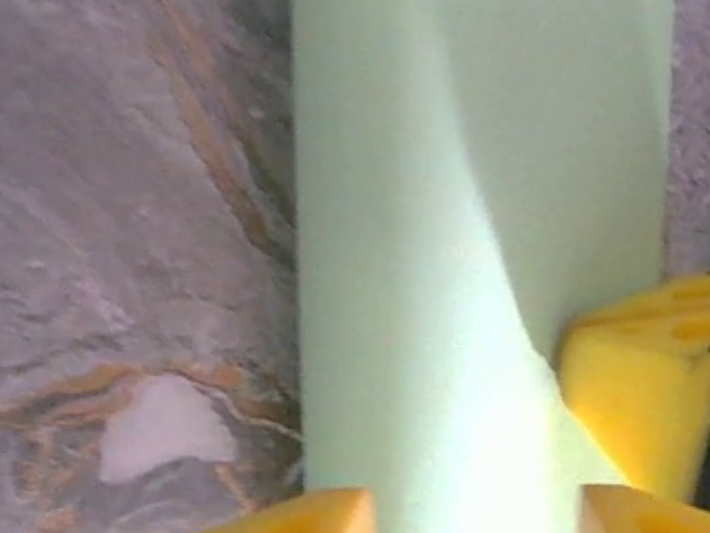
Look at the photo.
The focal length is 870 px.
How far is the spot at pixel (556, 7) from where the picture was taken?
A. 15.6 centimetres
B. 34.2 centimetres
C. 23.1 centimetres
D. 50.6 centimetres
A
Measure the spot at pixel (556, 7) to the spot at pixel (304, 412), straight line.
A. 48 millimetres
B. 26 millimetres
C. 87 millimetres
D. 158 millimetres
C
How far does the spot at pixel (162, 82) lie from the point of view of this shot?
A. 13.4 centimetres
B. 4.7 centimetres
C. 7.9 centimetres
A
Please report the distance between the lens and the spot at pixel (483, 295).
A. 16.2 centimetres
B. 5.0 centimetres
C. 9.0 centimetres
A
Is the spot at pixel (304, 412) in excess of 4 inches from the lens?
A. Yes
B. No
A
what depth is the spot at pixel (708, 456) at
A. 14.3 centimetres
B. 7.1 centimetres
A
